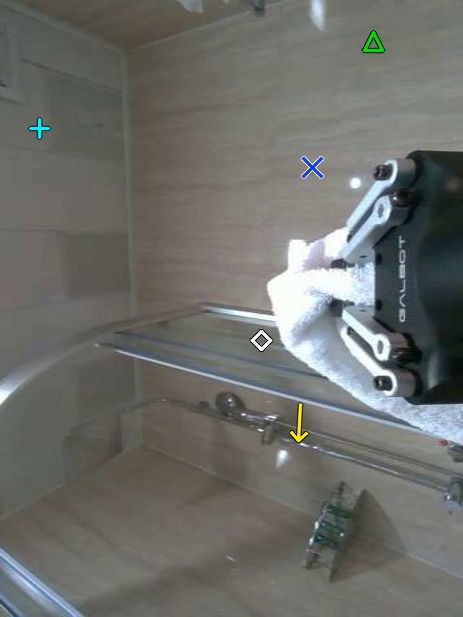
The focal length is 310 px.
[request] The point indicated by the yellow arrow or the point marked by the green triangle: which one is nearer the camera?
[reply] the point marked by the green triangle
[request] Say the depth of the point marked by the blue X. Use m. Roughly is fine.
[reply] 1.10m
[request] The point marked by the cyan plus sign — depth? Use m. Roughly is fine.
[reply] 1.19m
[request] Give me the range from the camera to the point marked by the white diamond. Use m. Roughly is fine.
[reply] 1.07m
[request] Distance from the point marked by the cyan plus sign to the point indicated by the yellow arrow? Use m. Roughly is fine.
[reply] 1.43m
